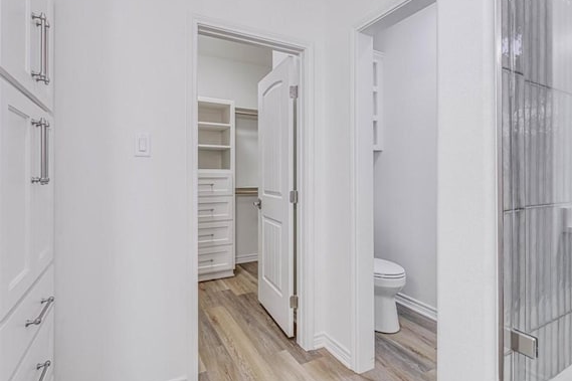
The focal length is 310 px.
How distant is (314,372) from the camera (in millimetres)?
1862

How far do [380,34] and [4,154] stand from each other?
3001mm

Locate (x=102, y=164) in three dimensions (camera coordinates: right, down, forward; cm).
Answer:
(-88, -13, 150)

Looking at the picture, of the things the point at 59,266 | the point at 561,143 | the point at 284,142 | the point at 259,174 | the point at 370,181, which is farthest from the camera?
the point at 259,174

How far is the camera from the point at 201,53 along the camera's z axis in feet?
12.6

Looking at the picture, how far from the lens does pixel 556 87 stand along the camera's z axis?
2.45 ft

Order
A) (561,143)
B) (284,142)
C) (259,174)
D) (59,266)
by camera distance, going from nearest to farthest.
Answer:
(561,143) < (59,266) < (284,142) < (259,174)

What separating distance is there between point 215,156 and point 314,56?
7.71 feet

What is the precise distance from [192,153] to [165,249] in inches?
20.9

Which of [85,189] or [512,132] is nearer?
[512,132]

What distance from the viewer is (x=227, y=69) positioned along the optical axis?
402 cm

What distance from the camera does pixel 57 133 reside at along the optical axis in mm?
1409

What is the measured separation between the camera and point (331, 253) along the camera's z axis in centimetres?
210

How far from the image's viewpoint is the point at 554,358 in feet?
2.51

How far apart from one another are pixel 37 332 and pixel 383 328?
208cm

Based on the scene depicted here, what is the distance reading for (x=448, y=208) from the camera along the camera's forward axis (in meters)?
0.86

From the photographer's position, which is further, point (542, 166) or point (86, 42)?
point (86, 42)

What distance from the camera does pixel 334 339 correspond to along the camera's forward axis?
2059 millimetres

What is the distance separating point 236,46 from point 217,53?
0.35 m

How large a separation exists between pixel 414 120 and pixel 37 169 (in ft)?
8.36

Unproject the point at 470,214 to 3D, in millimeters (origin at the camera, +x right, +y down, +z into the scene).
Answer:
(481, 62, 803)

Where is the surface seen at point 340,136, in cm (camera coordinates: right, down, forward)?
(35, -35, 198)

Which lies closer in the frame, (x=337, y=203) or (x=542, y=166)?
(x=542, y=166)
